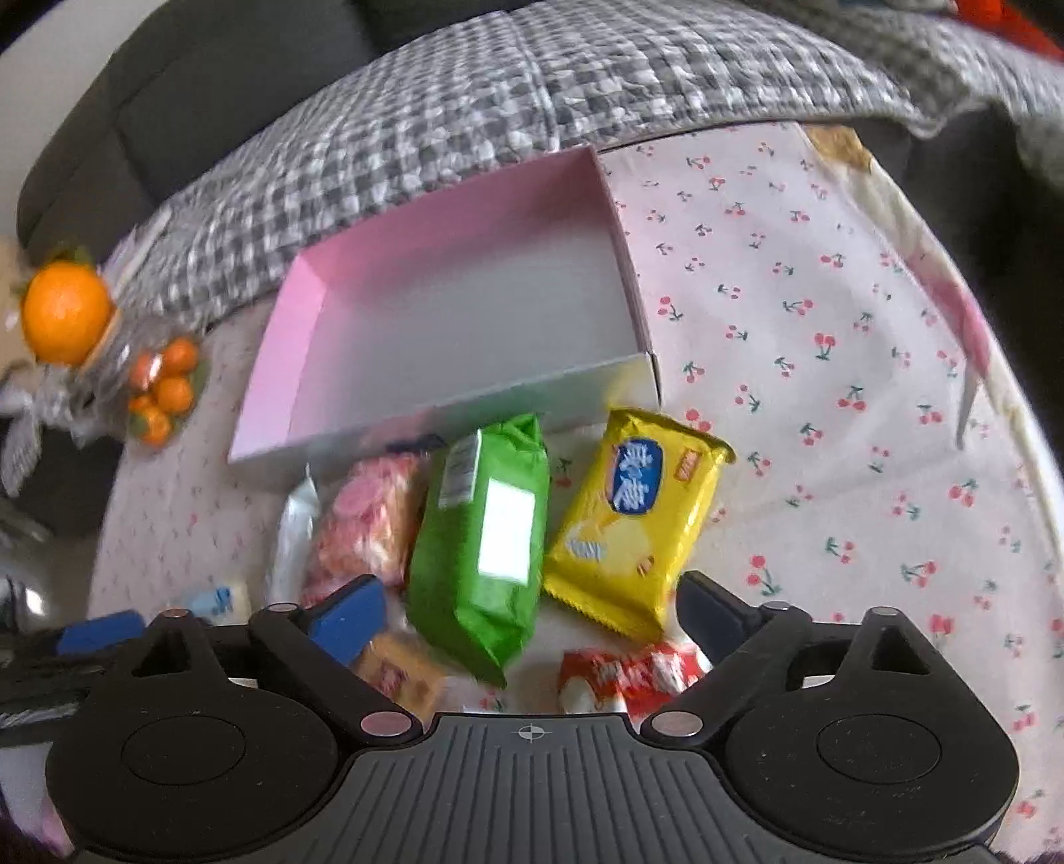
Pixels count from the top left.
> How about the green pack near (478, 550), does it exceed 7 cm across? Format: JSON
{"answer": false}
> How about the yellow pack near (626, 538), does it exceed 2.9 cm across? Format: JSON
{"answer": true}
> Which one is less deep in the scene, the pink-lined box or the green pack near (478, 550)? Format: JSON
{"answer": "green pack"}
> Any idea how far the pink-lined box near (467, 307) is from the yellow pack near (626, 538), in centimetres? Format: JSON
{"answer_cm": 19.4}
